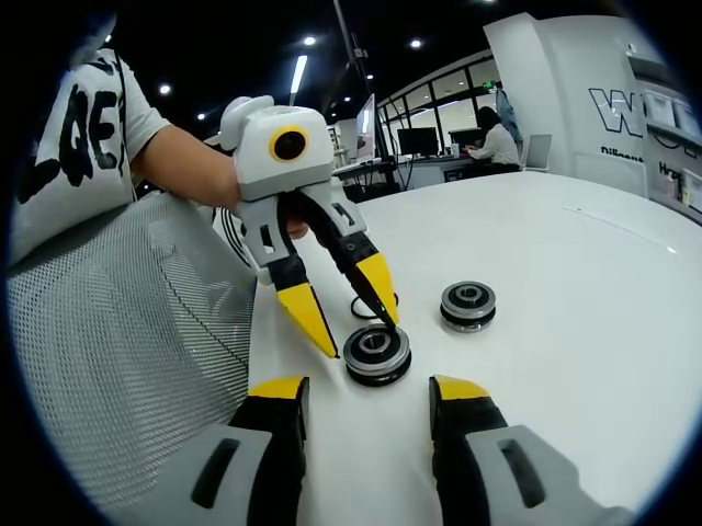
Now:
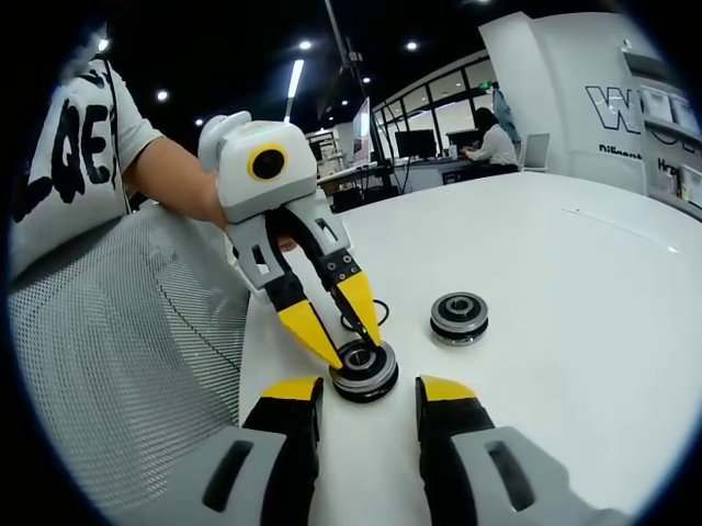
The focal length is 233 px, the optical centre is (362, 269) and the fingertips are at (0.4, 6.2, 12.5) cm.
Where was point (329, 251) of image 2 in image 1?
[347, 233]
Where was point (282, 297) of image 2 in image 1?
[283, 278]
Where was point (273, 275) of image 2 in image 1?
[278, 256]
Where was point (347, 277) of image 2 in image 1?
[366, 257]
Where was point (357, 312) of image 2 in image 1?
[376, 291]
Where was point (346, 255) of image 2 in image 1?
[363, 238]
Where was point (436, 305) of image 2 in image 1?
[446, 292]
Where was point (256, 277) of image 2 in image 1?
[261, 256]
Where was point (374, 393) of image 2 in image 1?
[387, 377]
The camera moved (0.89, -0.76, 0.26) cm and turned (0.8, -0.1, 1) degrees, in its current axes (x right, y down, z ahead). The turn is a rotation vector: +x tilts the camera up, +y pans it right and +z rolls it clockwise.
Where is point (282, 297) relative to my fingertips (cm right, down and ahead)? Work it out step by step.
Same point in image 1: (283, 278)
Lens distortion: too large to triangulate
Estimated depth ≈ 13.7 cm
Right of the camera ≈ -5.0 cm
Down from the camera ≈ 1.7 cm
From the fingertips = (right, down, depth) − fingertips = (-5.0, 1.7, 13.7) − (0.4, 6.2, 12.5) = (-5.4, -4.5, 1.2) cm
Between the fingers? no
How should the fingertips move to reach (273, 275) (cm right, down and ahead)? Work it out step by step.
Same point in image 1: (278, 256)
Lens distortion: too large to triangulate
Estimated depth ≈ 14.2 cm
Right of the camera ≈ -5.7 cm
Down from the camera ≈ 0.4 cm
From the fingertips = (right, down, depth) − fingertips = (-5.7, 0.4, 14.2) − (0.4, 6.2, 12.5) = (-6.1, -5.8, 1.7) cm
Between the fingers? no
